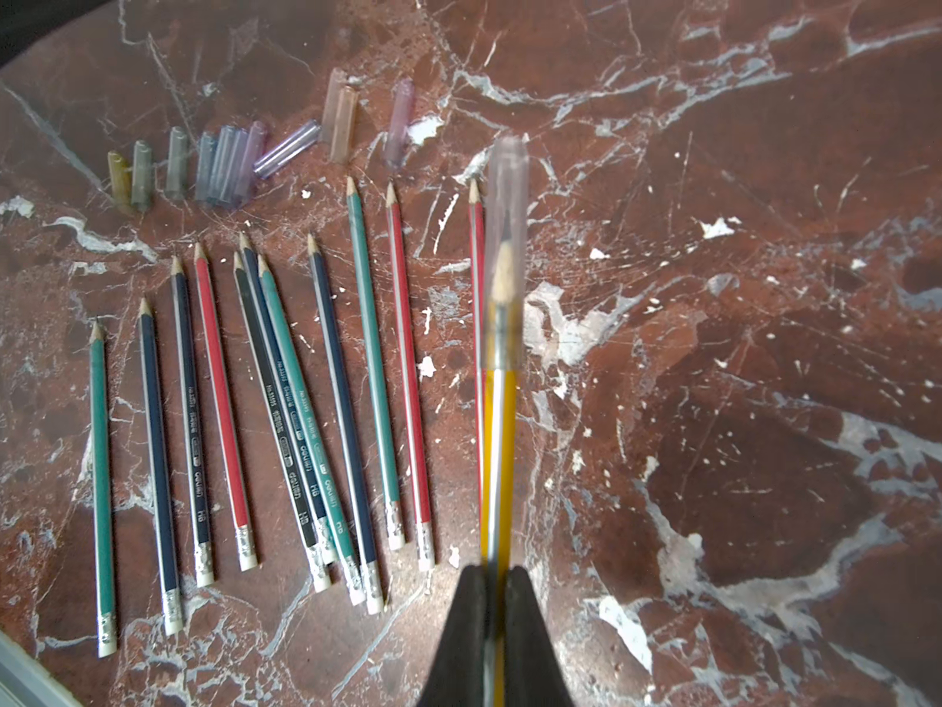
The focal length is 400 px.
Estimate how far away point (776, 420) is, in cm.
15.4
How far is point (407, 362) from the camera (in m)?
0.194
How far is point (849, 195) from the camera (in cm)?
16.0
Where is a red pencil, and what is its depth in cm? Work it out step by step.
Position in the image: (222, 403)
Edges: (197, 245), (249, 568)
Apparent span = sqrt((249 - 197)**2 + (568 - 245)**2) = 327 px
Physical span ~ 17.8 cm
Distance = focal length * physical span / apparent span = 400 * 17.8 / 327 = 21.8 cm
